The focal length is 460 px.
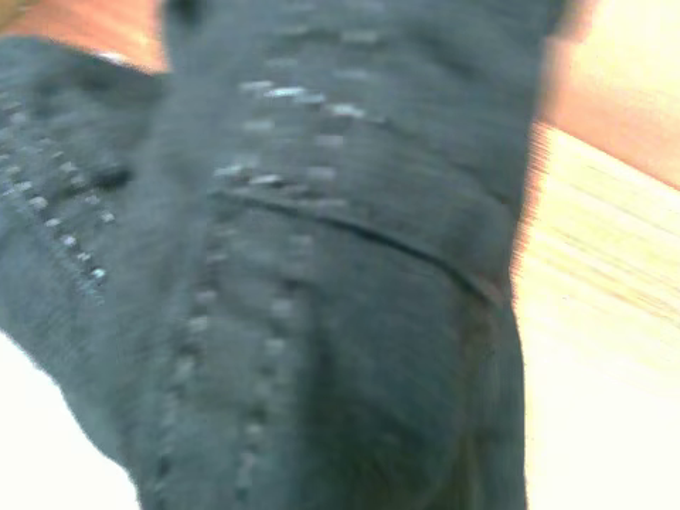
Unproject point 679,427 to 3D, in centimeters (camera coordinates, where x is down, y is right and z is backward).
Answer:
(11.1, 21.7, -31.4)

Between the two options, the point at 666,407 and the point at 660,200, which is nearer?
the point at 666,407

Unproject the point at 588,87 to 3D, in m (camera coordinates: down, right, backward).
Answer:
(-0.112, 0.164, -0.320)

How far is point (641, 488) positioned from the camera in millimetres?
299

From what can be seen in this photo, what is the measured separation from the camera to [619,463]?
0.992ft

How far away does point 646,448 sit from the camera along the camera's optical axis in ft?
1.01

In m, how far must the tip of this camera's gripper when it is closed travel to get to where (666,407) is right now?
0.32

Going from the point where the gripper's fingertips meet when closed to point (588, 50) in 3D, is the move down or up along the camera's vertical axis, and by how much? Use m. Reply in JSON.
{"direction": "up", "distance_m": 0.161}

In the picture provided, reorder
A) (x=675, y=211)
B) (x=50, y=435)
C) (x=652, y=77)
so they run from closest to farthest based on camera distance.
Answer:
(x=50, y=435), (x=652, y=77), (x=675, y=211)

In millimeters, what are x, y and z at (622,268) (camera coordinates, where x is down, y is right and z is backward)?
(10, 200, -345)

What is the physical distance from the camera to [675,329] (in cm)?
33.4

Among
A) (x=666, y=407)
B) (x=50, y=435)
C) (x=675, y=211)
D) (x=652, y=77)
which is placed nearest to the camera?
(x=50, y=435)

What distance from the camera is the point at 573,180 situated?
1.195 ft

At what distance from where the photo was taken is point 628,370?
32.2 cm

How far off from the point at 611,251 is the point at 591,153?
0.252 feet

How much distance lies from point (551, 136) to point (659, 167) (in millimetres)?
75

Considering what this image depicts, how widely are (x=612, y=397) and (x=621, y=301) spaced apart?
0.220 feet

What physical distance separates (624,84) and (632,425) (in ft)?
0.72

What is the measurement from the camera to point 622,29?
0.28 meters

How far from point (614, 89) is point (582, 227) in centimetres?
9.5

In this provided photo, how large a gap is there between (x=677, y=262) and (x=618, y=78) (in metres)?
0.14

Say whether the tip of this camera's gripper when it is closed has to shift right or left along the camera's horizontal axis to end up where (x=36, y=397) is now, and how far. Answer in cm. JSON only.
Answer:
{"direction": "left", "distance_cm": 17.9}

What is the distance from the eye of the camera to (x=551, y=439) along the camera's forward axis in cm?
30.3

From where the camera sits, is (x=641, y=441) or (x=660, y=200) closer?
(x=641, y=441)

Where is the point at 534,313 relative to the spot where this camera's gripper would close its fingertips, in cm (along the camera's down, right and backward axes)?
(0.7, 14.2, -23.3)

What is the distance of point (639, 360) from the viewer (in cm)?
32.5

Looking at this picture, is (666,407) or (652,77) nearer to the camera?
(652,77)
